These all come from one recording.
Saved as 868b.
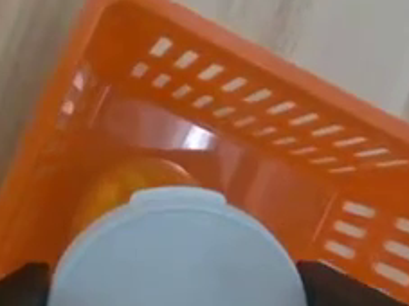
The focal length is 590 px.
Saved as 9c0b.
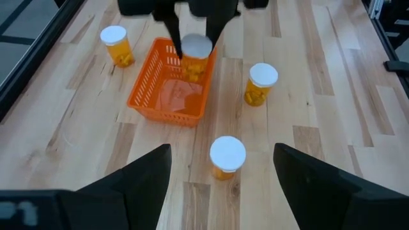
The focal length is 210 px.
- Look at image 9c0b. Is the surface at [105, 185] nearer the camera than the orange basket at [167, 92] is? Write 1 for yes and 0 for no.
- 1
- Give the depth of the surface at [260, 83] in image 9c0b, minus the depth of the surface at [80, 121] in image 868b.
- 0.137 m
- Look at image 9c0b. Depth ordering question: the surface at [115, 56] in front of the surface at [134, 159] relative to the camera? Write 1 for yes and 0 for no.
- 0
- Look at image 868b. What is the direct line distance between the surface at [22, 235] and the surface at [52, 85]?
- About 0.071 m
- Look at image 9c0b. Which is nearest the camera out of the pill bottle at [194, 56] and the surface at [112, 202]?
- The surface at [112, 202]
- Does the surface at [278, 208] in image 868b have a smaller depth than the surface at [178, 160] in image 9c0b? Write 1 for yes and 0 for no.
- 1
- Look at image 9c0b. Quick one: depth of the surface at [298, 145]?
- About 0.339 m
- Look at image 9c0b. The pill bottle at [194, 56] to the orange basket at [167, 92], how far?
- About 0.111 m
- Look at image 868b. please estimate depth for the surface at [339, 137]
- About 0.162 m
